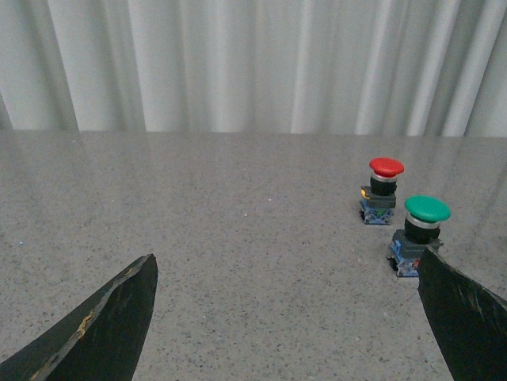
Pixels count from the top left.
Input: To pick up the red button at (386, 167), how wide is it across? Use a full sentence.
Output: The width of the red button at (386, 167) is 3.6 centimeters.
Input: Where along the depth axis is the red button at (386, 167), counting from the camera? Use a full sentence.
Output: The red button at (386, 167) is at a depth of 35.4 centimeters.
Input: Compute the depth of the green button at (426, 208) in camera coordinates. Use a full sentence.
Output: By my estimate, the green button at (426, 208) is 28.4 centimeters from the camera.
